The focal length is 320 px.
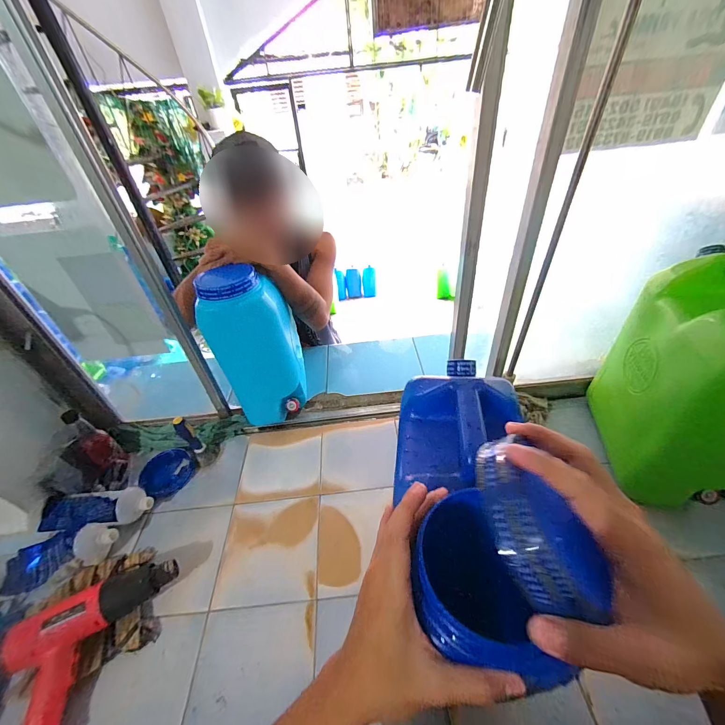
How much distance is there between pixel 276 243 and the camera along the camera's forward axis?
840 mm

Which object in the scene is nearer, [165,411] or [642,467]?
[642,467]

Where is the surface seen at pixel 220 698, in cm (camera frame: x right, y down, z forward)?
(-22.2, 52.5, 50.1)

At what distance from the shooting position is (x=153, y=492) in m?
0.76

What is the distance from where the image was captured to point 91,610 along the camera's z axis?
531mm

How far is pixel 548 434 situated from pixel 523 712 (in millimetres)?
510

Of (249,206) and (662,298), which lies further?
(249,206)

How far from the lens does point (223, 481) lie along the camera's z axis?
2.589ft

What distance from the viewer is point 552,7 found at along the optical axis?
422 mm

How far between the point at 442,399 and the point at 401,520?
0.567 feet

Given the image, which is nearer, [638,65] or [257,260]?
[638,65]

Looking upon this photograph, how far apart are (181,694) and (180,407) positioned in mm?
845

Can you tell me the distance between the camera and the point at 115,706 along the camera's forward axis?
503 mm

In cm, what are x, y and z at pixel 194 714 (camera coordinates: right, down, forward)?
(-25.7, 53.8, 49.2)

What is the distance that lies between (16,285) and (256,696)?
0.87 meters

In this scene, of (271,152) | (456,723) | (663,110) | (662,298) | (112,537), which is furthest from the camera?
(271,152)

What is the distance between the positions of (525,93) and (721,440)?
2.019 feet

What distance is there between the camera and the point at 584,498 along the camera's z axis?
19.5 centimetres

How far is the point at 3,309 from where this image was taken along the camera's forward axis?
2.223ft

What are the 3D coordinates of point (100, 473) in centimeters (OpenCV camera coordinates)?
(-66.1, 27.9, 81.1)

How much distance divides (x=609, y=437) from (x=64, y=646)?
1.08 m

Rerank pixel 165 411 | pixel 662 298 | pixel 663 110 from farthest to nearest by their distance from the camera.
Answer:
pixel 165 411 → pixel 662 298 → pixel 663 110

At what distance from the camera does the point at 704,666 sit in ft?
0.56
